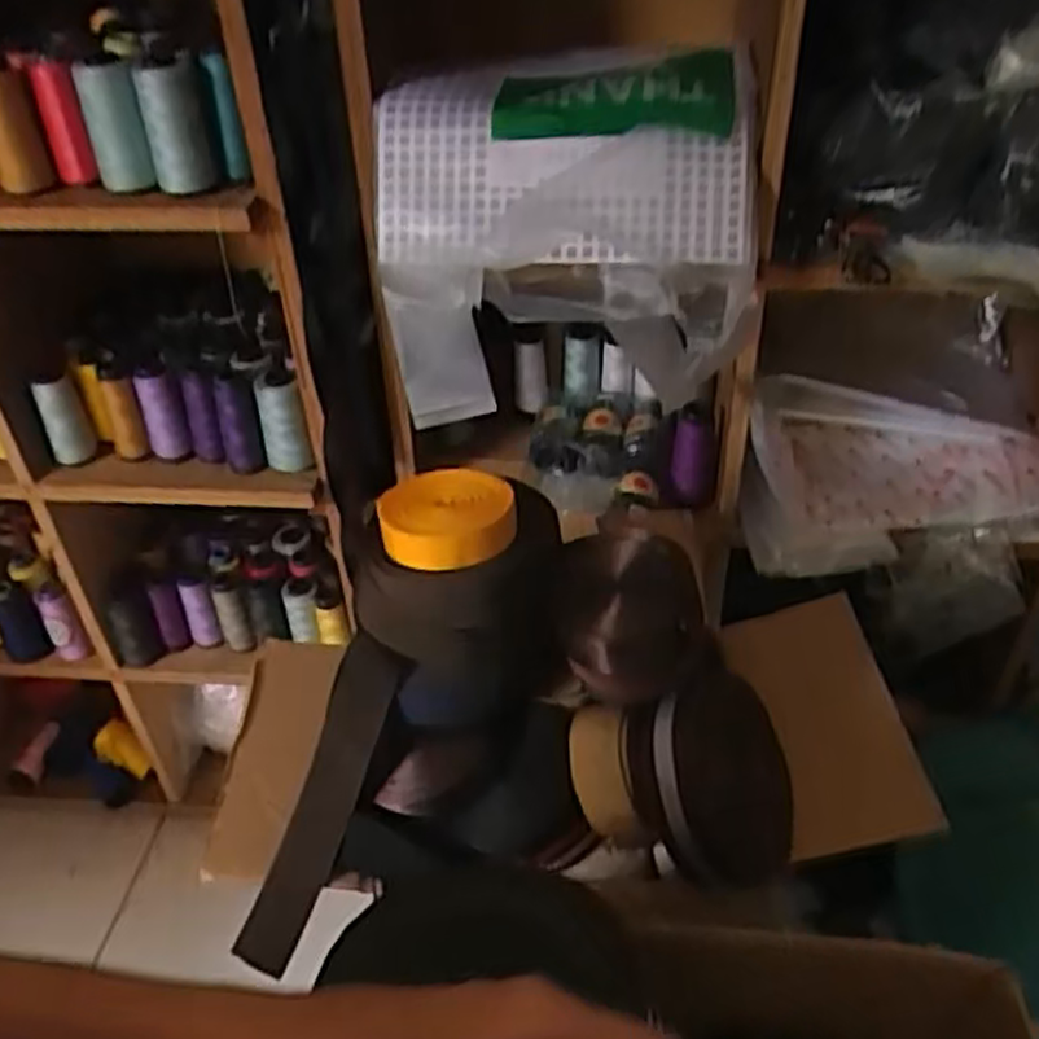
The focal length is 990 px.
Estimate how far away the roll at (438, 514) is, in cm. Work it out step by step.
Opposite edges: (377, 520), (517, 521)
Real span ≈ 9.2 cm
Apparent span = √((517 - 377)² + (521 - 520)²) = 140 px
Distance = focal length × real span / apparent span = 990 × 9.2 / 140 = 65.1 cm
